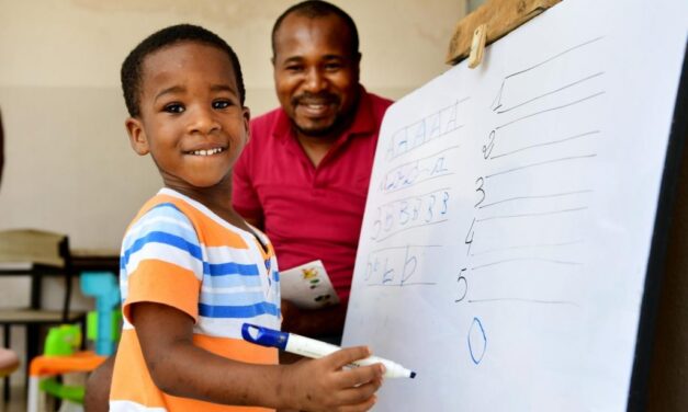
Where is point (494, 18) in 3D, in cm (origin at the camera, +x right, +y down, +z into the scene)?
(23, -29, 116)

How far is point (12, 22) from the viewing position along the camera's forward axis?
503 centimetres

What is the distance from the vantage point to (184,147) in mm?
1019

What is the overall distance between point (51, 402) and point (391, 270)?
2852 mm

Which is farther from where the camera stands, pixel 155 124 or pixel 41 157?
pixel 41 157

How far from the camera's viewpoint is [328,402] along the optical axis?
30.5 inches

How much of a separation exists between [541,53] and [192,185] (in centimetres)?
51

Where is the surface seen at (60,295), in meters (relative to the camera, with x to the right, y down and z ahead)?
(-1.90, 0.60, 5.07)

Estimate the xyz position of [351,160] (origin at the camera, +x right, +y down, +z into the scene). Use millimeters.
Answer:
(19, -115, 1918)

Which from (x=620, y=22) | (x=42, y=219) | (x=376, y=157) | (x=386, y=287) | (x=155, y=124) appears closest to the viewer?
(x=620, y=22)

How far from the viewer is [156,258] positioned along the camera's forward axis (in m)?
0.88

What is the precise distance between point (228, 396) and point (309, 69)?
1.16m

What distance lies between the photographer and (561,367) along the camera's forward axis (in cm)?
82

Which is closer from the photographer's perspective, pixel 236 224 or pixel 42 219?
pixel 236 224

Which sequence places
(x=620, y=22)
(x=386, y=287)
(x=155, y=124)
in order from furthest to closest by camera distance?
(x=386, y=287), (x=155, y=124), (x=620, y=22)

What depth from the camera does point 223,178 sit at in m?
1.09

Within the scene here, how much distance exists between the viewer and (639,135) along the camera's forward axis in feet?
2.45

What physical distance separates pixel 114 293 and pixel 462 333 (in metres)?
3.85

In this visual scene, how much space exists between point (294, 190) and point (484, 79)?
0.84 metres

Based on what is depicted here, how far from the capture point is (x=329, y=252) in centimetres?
186

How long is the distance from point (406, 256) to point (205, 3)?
421 centimetres

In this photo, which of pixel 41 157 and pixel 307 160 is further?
pixel 41 157

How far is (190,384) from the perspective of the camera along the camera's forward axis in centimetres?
84
